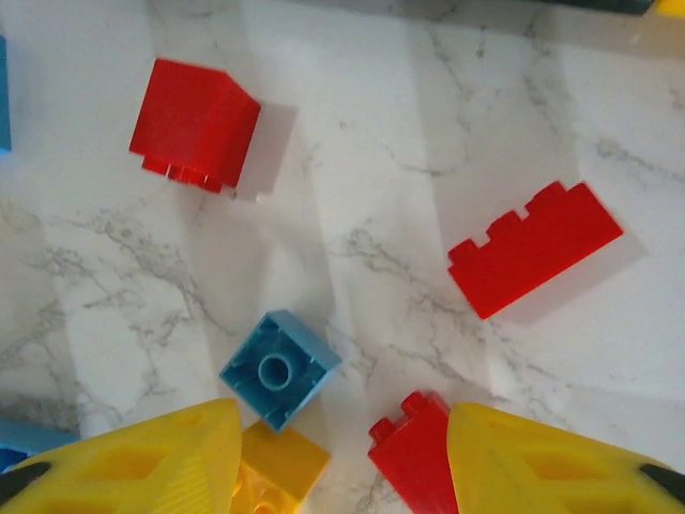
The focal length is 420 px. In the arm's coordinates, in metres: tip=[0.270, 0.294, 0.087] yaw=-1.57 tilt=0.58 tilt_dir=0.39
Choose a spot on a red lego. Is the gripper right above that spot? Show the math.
Red lego: at (412, 452)
Going straight down, the gripper lands at: (392, 372)
Error right in the image ≈ 0.009 m
Error up in the image ≈ -0.025 m
Image right, in the arm's axes = (cos(yaw), sin(yaw)) = (cos(-1.57), sin(-1.57)) = (0.001, -1.000)
Image up, in the arm's axes = (-sin(yaw), cos(yaw)) = (1.000, 0.001)
Move = error right × image right + error up × image up = 0.009 × (0.001, -1.000) + (-0.025) × (1.000, 0.001) = (-0.025, -0.009) m
Target = tip + move = (0.270, 0.294) + (-0.025, -0.009) = (0.245, 0.285) m
Distance to move = √((-0.025)² + (-0.009)²) = 0.027 m
Lined up (within 0.02 m)? 0.027 ≥ 0.02, so no
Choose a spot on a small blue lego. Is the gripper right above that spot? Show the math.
Small blue lego: at (280, 369)
Going straight down, the gripper lands at: (392, 372)
Error right in the image ≈ -0.040 m
Error up in the image ≈ 0.002 m
Image right, in the arm's axes = (cos(yaw), sin(yaw)) = (cos(-1.57), sin(-1.57)) = (0.001, -1.000)
Image up, in the arm's axes = (-sin(yaw), cos(yaw)) = (1.000, 0.001)
Move = error right × image right + error up × image up = -0.040 × (0.001, -1.000) + 0.002 × (1.000, 0.001) = (0.002, 0.040) m
Target = tip + move = (0.270, 0.294) + (0.002, 0.040) = (0.272, 0.334) m
Distance to move = √(0.002² + 0.040²) = 0.040 m
Lined up (within 0.02 m)? 0.040 ≥ 0.02, so no
